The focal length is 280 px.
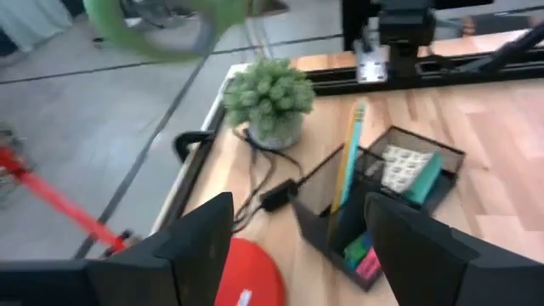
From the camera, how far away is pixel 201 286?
73 mm

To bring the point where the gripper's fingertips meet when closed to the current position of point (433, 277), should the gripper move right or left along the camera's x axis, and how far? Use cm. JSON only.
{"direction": "right", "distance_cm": 2.9}

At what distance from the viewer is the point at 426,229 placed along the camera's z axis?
7.2 centimetres

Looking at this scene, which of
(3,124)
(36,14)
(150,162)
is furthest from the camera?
(36,14)

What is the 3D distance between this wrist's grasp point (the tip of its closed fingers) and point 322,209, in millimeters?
273

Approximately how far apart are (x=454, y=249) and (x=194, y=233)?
62 millimetres

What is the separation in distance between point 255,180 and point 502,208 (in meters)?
0.333

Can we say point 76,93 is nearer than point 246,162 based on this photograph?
No

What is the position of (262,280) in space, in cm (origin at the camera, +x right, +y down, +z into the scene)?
(-1.4, 14.1, 30.9)

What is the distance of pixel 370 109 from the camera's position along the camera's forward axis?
51.5cm

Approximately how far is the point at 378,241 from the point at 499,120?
474mm

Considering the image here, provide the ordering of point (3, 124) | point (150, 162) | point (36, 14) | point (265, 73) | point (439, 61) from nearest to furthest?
point (265, 73), point (439, 61), point (150, 162), point (3, 124), point (36, 14)

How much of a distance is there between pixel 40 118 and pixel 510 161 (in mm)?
3598

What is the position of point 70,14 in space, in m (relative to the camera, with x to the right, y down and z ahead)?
(-3.354, -2.324, 4.489)

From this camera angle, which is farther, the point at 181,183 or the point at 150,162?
the point at 150,162

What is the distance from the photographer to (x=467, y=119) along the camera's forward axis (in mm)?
447

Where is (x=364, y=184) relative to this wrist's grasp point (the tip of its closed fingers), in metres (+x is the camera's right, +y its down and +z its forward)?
(0.085, 0.012, 0.181)

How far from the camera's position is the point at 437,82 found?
1.682 ft

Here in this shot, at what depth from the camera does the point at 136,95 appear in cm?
264.2

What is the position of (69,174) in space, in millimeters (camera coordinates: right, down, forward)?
(-1521, 141, 2021)

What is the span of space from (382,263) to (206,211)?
0.062 metres

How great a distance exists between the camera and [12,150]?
240.6cm

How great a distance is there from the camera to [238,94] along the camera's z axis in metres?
0.424

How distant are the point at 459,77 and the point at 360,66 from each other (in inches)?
7.13

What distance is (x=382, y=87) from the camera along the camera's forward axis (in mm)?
539

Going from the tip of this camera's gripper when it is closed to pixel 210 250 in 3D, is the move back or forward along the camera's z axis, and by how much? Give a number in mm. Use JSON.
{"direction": "back", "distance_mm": 30}

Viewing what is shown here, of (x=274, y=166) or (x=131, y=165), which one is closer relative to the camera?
(x=274, y=166)
